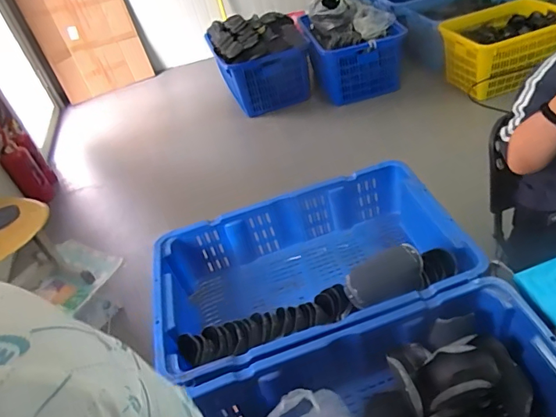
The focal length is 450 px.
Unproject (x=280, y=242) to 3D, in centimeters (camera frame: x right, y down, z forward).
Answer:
(0.8, 9.5, 124.1)

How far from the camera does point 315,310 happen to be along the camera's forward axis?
89.3 cm

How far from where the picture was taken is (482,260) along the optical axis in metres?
0.874

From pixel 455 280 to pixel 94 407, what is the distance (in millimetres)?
751

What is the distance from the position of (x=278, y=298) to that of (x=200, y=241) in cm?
24.9

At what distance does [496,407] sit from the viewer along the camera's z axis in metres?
0.770

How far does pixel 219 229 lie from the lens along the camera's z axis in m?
1.183

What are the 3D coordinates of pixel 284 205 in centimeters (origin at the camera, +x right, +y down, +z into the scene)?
(2.0, -0.8, 117.5)

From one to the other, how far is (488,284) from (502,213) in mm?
591

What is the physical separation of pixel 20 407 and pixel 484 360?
0.733m

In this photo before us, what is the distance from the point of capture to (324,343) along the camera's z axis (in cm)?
80.1

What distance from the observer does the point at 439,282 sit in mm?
845

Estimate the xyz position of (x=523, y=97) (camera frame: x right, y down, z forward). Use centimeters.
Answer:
(63.8, -28.8, 109.5)

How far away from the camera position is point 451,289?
2.713 ft

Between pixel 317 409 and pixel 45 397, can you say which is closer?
pixel 45 397

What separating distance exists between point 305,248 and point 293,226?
0.071m

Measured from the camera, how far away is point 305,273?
3.793 ft

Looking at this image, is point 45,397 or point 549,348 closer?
point 45,397

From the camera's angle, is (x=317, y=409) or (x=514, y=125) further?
(x=514, y=125)

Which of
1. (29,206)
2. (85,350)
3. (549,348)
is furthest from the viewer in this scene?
(29,206)

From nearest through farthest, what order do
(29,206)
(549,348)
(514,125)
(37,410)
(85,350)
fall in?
(37,410) < (85,350) < (549,348) < (514,125) < (29,206)

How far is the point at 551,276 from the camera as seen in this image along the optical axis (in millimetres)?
809

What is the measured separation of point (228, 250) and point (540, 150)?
0.839 meters
